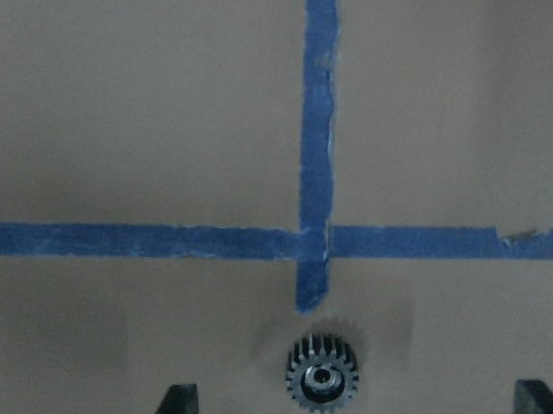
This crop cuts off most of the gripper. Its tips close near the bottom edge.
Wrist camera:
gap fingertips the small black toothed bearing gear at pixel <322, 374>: 1 centimeter
